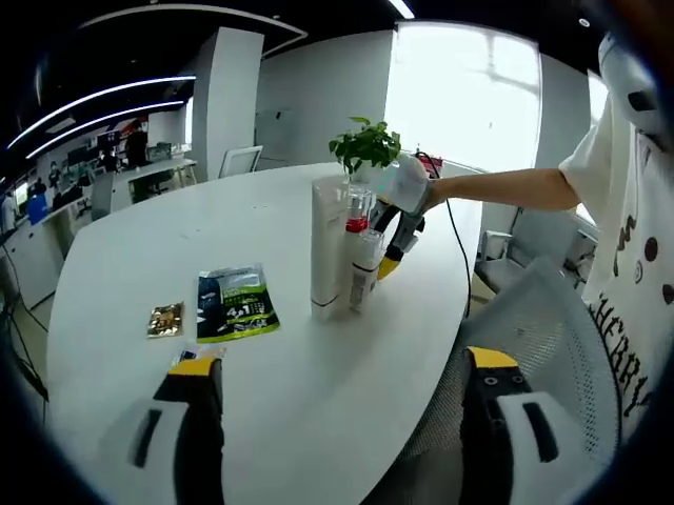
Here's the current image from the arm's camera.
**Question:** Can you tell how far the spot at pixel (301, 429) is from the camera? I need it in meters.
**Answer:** 0.161 meters from the camera.

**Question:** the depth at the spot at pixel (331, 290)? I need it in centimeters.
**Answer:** The depth is 27.0 centimeters.

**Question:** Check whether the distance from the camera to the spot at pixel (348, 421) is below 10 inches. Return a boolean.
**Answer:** True

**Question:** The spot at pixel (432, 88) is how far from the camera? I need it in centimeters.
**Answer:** About 180.2 centimeters.

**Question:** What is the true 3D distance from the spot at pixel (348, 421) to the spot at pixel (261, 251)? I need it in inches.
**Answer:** Best guess: 13.7 inches.

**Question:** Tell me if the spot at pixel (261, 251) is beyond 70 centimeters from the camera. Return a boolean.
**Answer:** False

